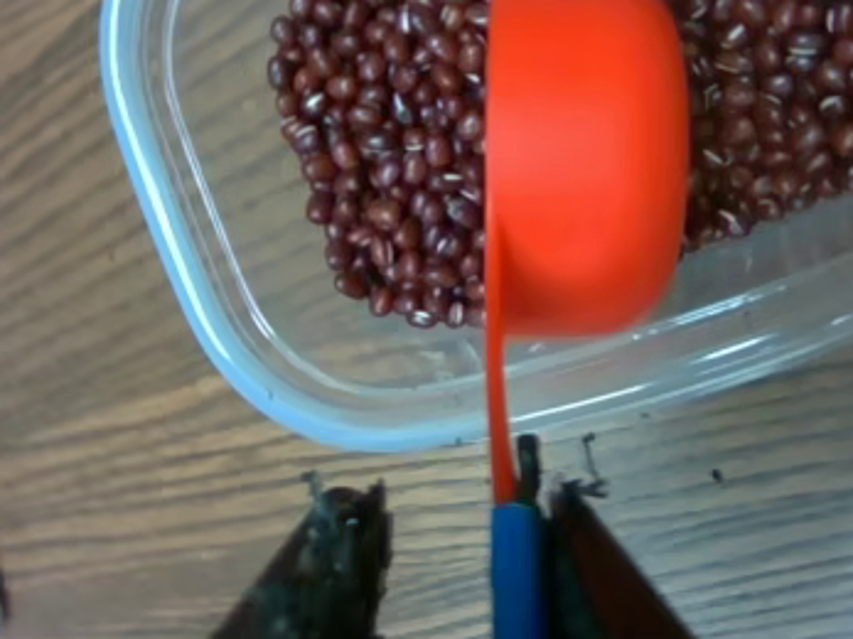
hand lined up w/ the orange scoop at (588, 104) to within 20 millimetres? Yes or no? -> no
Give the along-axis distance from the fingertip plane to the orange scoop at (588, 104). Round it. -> approximately 5 centimetres
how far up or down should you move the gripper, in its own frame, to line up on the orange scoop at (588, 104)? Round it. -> up 4 centimetres
